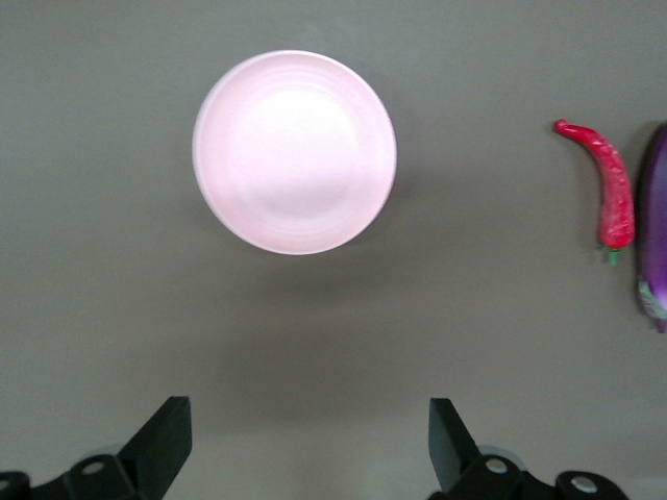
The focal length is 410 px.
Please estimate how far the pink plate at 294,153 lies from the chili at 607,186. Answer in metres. 0.335 metres
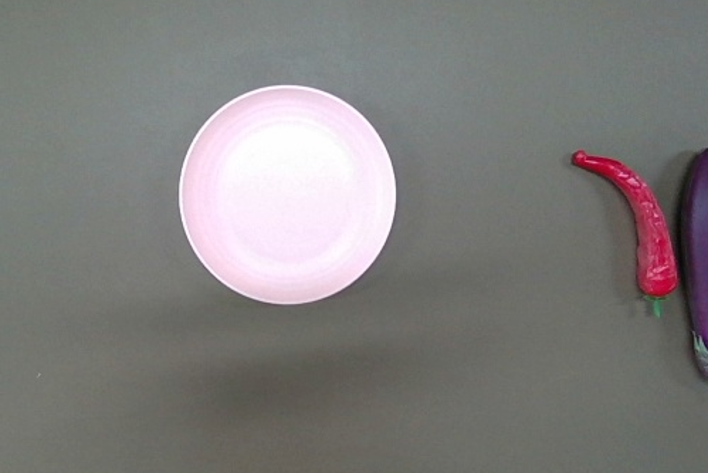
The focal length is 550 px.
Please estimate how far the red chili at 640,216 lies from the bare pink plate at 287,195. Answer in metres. 0.330 metres
